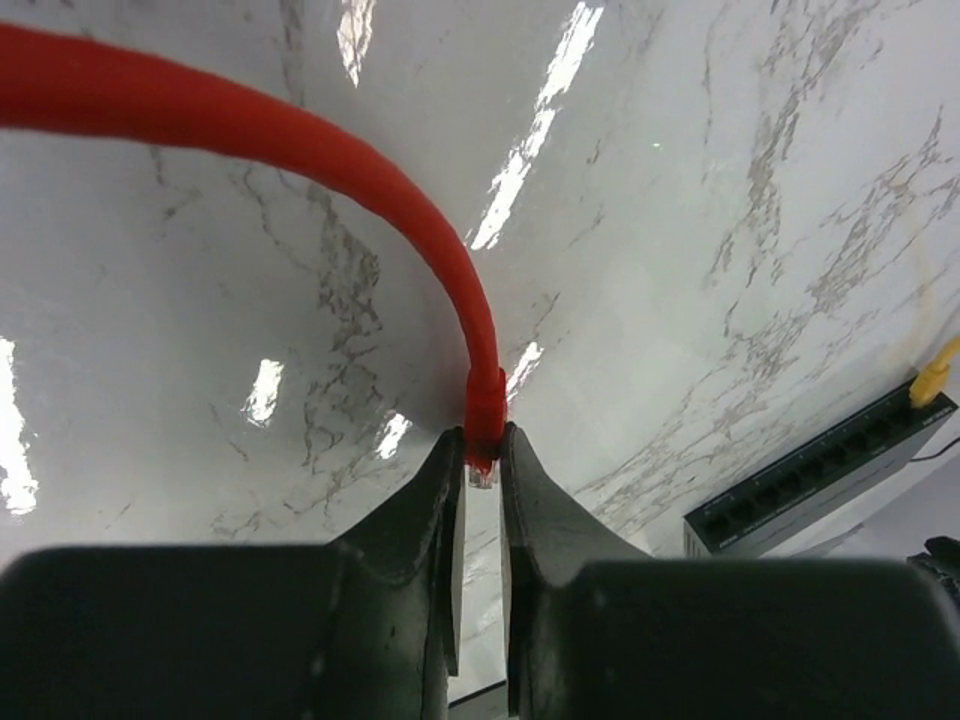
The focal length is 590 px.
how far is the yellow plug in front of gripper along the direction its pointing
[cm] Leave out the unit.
10.2
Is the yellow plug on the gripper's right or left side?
right
